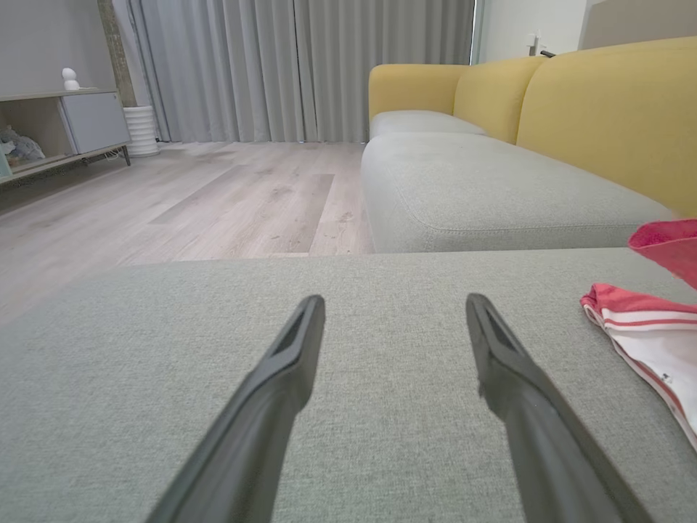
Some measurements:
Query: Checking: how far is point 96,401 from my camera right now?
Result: Point 96,401 appears at a camera distance of 0.22m.
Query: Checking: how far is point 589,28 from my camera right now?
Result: Point 589,28 appears at a camera distance of 1.42m.
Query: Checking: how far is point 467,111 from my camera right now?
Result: Point 467,111 appears at a camera distance of 2.21m.
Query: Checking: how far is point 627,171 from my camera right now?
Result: Point 627,171 appears at a camera distance of 0.80m.
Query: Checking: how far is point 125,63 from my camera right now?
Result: Point 125,63 appears at a camera distance of 2.85m.
